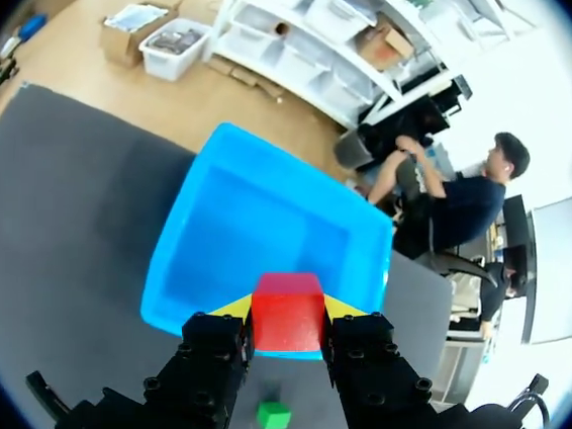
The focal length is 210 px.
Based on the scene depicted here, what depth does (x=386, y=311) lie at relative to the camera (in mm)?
317

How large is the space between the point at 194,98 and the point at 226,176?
1.048m

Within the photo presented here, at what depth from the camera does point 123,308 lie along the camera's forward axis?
14.7 centimetres

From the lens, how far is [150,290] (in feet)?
0.374

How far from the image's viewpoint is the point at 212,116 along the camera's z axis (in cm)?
100.6

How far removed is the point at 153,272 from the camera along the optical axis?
0.388 ft

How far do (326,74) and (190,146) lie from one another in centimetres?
88.4

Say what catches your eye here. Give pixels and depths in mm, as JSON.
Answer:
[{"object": "red cube", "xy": [288, 311], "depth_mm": 96}, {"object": "blue box", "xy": [260, 231], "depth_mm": 234}]

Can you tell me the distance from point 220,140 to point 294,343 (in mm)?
157

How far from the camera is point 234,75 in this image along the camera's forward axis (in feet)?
3.550

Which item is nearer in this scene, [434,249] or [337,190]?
[337,190]

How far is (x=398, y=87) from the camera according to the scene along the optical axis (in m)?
0.956

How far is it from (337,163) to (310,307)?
4.502 feet

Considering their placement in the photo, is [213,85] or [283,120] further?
[283,120]

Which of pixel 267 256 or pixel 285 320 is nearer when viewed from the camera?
pixel 285 320

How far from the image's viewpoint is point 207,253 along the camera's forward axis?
202 mm

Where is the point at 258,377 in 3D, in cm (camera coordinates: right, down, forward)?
(-3.3, 19.1, 19.4)

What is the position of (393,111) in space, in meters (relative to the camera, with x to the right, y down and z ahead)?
(0.648, -0.622, 1.064)
